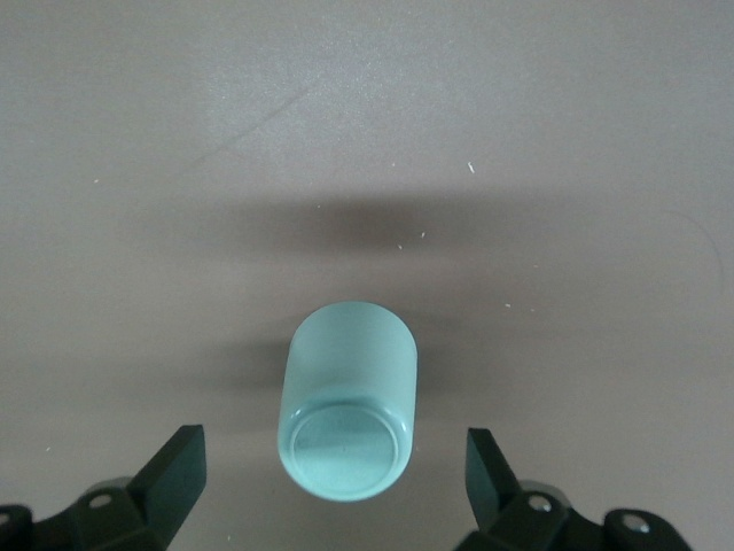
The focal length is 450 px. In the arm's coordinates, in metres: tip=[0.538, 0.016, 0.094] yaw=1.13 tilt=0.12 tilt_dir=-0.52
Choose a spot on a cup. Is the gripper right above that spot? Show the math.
Cup: at (350, 392)
Spot straight below the gripper: (342, 422)
Error right in the picture ≈ 0.004 m
Error up in the picture ≈ 0.011 m
Picture right, in the arm's axes = (cos(yaw), sin(yaw)) = (cos(1.13), sin(1.13)) = (0.427, 0.904)
Picture up, in the arm's axes = (-sin(yaw), cos(yaw)) = (-0.904, 0.427)
Move = error right × picture right + error up × picture up = 0.004 × (0.427, 0.904) + 0.011 × (-0.904, 0.427) = (-0.008, 0.008) m
New position = tip + move = (0.538, 0.016) + (-0.008, 0.008) = (0.530, 0.024) m
Distance to move = √((-0.008)² + 0.008²) = 0.011 m
Lined up (within 0.02 m)? 0.011 < 0.02, so yes
